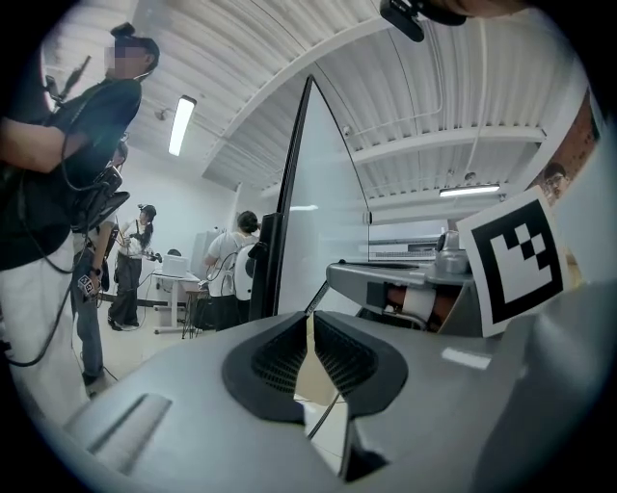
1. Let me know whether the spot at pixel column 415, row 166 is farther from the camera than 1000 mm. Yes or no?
yes
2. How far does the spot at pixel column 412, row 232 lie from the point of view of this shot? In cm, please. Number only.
338.0
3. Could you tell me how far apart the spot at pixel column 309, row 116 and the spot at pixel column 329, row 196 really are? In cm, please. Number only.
23.8
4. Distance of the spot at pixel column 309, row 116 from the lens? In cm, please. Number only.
31.9
